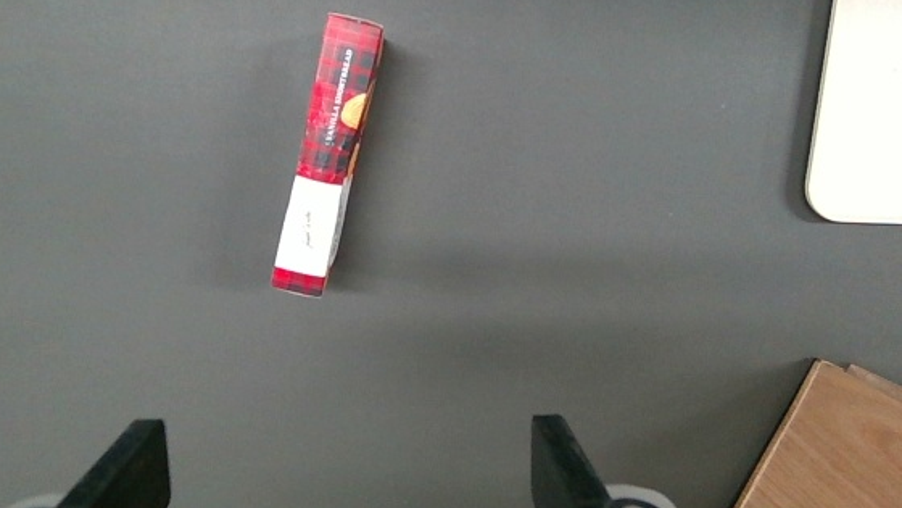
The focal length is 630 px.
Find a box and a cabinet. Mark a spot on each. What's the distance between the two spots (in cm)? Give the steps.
Box: pixel (331, 157), depth ≈ 48.8 cm
Cabinet: pixel (830, 487), depth ≈ 52.0 cm
Difference across the image ≈ 49.7 cm
Depth difference = 52.0 - 48.8 = 3.2 cm
Total distance = sqrt(difference across the image^2 + depth difference^2) = sqrt(49.7^2 + 3.2^2) = 49.8 cm
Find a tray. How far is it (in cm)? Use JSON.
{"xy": [854, 68], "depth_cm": 53.3}
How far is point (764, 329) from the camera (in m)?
0.58
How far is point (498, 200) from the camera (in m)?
0.55
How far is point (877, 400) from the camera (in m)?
0.51
